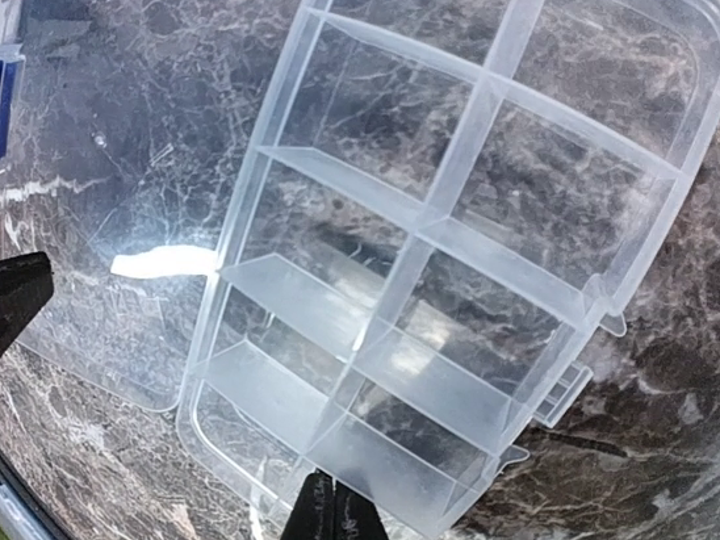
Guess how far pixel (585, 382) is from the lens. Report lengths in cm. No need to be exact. ~8 centimeters
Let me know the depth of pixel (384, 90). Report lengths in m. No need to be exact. ~0.08 meters
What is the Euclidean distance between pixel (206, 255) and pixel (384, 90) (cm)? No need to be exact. ~6 centimeters
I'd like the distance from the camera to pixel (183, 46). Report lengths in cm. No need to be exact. ~10 centimeters
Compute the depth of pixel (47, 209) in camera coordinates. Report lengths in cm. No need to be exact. ~14 centimeters
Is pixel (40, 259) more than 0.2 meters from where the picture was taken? No
